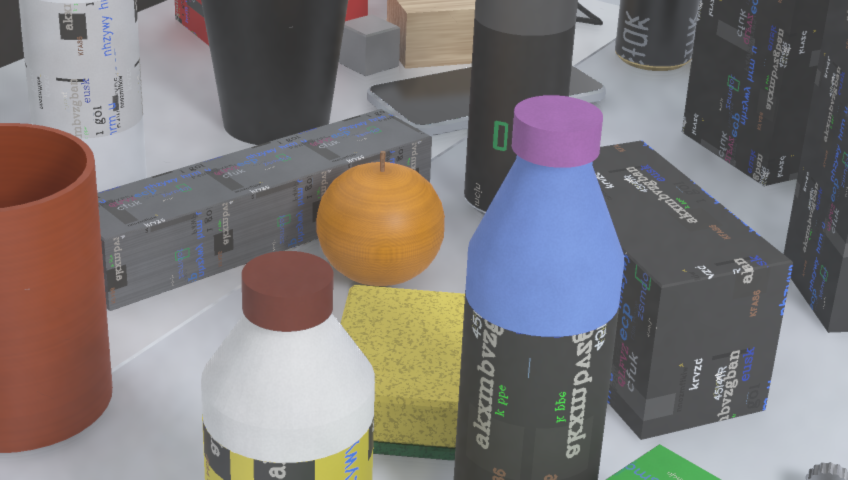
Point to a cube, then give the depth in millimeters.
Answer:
(370, 45), 954 millimeters

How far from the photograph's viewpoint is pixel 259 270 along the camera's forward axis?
0.480m

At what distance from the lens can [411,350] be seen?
63.2 cm

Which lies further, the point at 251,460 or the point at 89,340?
the point at 89,340

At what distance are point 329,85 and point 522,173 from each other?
0.384 meters

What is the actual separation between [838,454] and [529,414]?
0.179m

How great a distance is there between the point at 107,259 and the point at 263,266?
22.6 centimetres

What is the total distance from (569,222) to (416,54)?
19.62 inches

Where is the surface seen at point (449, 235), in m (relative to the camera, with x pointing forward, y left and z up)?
(0.784, -0.014, 0.002)

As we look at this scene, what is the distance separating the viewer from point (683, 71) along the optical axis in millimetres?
998

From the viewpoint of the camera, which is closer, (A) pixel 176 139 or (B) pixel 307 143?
(B) pixel 307 143

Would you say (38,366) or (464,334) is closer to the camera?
(464,334)

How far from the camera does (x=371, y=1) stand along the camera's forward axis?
3.571 ft

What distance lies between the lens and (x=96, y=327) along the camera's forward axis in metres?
0.610

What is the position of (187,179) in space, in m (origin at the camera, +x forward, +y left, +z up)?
(0.738, 0.119, 0.030)

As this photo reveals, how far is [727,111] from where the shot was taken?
2.837 ft

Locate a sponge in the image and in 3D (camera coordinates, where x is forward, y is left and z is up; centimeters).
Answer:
(410,366), at (62.2, 0.6, -5.4)

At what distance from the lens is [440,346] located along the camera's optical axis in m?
0.636

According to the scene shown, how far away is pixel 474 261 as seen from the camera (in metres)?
0.511
